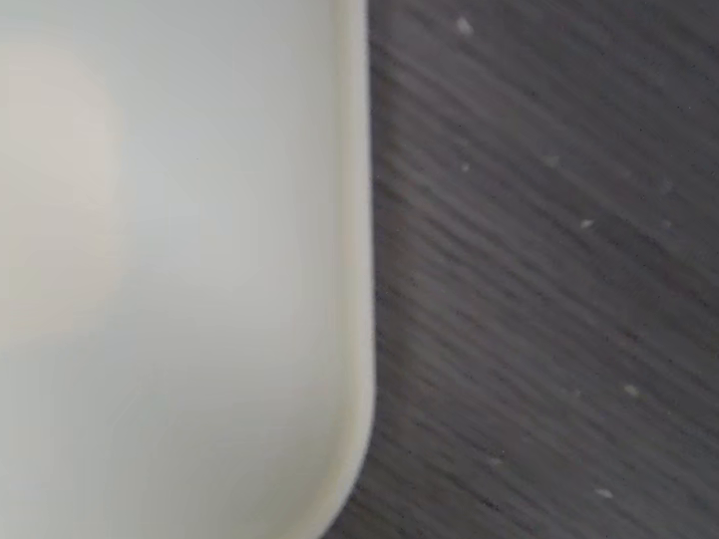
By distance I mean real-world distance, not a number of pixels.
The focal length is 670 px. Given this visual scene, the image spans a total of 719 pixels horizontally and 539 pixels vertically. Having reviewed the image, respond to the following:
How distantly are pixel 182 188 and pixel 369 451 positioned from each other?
0.152ft

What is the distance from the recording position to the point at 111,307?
8.9 centimetres

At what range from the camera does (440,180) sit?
0.338ft

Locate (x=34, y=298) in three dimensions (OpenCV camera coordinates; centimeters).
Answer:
(-4.5, 0.3, 8.5)

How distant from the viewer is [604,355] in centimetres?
11.1

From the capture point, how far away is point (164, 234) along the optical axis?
91 mm

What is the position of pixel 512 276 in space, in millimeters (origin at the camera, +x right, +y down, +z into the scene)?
(20, 2, 107)

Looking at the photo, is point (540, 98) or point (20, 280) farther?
point (540, 98)

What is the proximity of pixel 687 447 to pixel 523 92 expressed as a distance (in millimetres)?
55

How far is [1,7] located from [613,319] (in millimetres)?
94

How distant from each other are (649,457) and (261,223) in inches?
2.65

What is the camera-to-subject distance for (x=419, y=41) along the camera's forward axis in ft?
0.331

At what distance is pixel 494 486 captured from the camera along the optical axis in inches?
4.30

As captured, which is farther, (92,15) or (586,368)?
(586,368)

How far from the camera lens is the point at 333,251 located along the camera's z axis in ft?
0.327

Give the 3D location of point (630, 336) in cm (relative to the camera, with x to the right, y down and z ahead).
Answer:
(3.7, 1.0, 11.2)

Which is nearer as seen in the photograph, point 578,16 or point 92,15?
point 92,15

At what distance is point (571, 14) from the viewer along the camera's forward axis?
10.6 centimetres

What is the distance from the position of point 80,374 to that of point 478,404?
0.195ft

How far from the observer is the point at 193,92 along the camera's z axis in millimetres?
91

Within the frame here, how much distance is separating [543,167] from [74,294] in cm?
6.8
